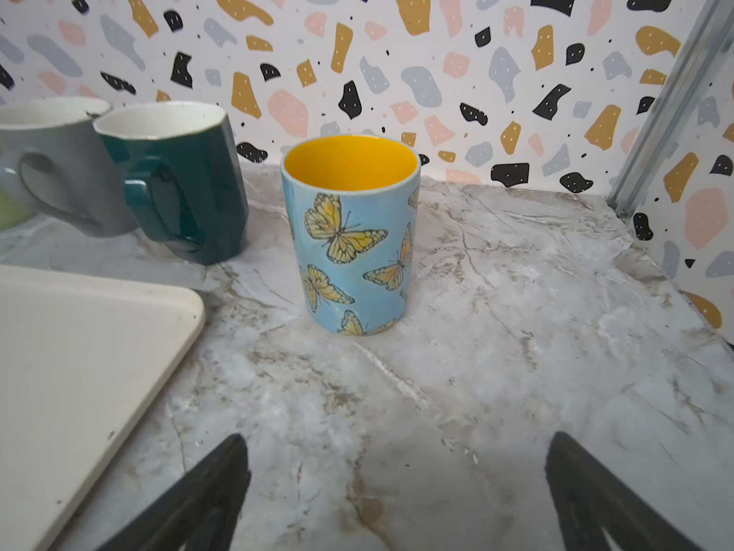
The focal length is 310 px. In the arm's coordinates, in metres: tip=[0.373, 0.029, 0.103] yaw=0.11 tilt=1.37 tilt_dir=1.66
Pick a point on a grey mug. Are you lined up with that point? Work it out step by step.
Grey mug: pixel (58, 173)
Where the gripper would land if it went straight down: (387, 540)
Offset right in the picture ≈ -0.282 m
Offset up in the picture ≈ 0.201 m
Picture right, in the arm's axes = (cos(yaw), sin(yaw)) = (cos(0.11), sin(0.11)) = (0.994, 0.110)
Picture up, in the arm's axes = (-sin(yaw), cos(yaw)) = (-0.110, 0.994)
Move = offset right * picture right + offset up * picture up = -0.282 * (0.994, 0.110) + 0.201 * (-0.110, 0.994) = (-0.302, 0.169) m
Target = tip + move = (0.373, 0.029) + (-0.302, 0.169) = (0.071, 0.198) m
Length of the move = sqrt((-0.302)^2 + 0.169^2) = 0.346 m
Lined up (within 0.02 m)? 0.346 >= 0.02, so no
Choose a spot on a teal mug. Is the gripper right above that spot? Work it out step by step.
Teal mug: pixel (168, 142)
Where the gripper would land if it went straight down: (387, 540)
Offset right in the picture ≈ -0.159 m
Offset up in the picture ≈ 0.171 m
Picture right, in the arm's axes = (cos(yaw), sin(yaw)) = (cos(0.11), sin(0.11)) = (0.994, 0.110)
Picture up, in the arm's axes = (-sin(yaw), cos(yaw)) = (-0.110, 0.994)
Move = offset right * picture right + offset up * picture up = -0.159 * (0.994, 0.110) + 0.171 * (-0.110, 0.994) = (-0.177, 0.152) m
Target = tip + move = (0.373, 0.029) + (-0.177, 0.152) = (0.196, 0.181) m
Length of the move = sqrt((-0.177)^2 + 0.152^2) = 0.233 m
Lined up (within 0.02 m)? 0.233 >= 0.02, so no
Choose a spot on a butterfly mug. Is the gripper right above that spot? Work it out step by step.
Butterfly mug: pixel (351, 178)
Where the gripper would land if it went straight down: (387, 540)
Offset right in the picture ≈ -0.038 m
Offset up in the picture ≈ 0.179 m
Picture right, in the arm's axes = (cos(yaw), sin(yaw)) = (cos(0.11), sin(0.11)) = (0.994, 0.110)
Picture up, in the arm's axes = (-sin(yaw), cos(yaw)) = (-0.110, 0.994)
Move = offset right * picture right + offset up * picture up = -0.038 * (0.994, 0.110) + 0.179 * (-0.110, 0.994) = (-0.057, 0.174) m
Target = tip + move = (0.373, 0.029) + (-0.057, 0.174) = (0.316, 0.203) m
Length of the move = sqrt((-0.057)^2 + 0.174^2) = 0.183 m
Lined up (within 0.02 m)? 0.183 >= 0.02, so no
